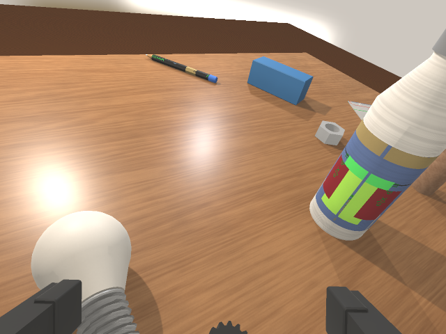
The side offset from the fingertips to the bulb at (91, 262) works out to 2.4 inches left.
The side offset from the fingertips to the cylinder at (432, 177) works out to 9.5 inches right.
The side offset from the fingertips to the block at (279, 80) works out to 3.7 inches right.
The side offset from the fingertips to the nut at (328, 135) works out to 5.6 inches right.
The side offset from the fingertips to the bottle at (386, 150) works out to 4.6 inches right.
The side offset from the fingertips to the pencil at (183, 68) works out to 2.6 inches left.
